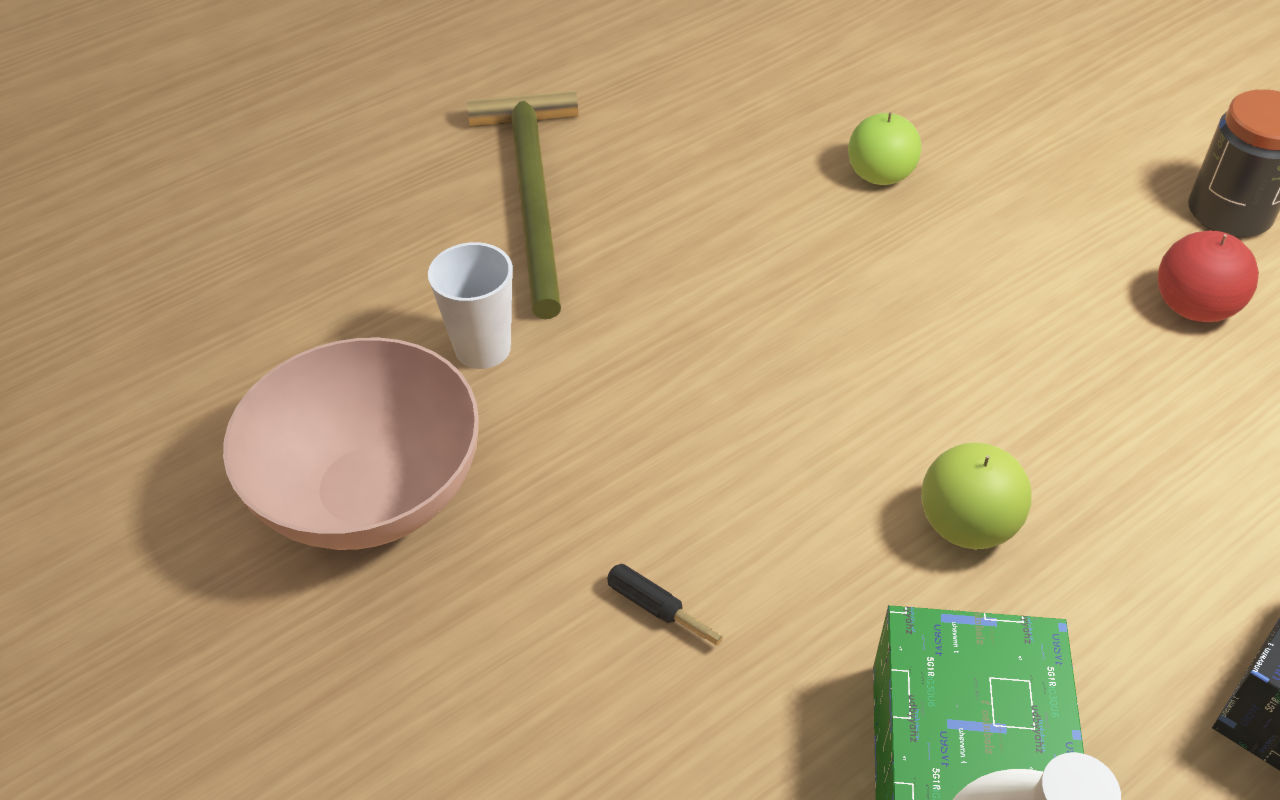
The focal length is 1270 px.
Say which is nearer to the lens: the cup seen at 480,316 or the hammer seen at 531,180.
The cup is nearer.
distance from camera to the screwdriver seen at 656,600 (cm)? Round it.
It's about 90 cm away.
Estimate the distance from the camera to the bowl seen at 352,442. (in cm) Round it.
The camera is 101 cm from the bowl seen at 352,442.
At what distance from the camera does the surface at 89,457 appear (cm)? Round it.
I'd estimate 101 cm.
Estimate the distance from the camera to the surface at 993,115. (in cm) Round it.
Close to 128 cm.
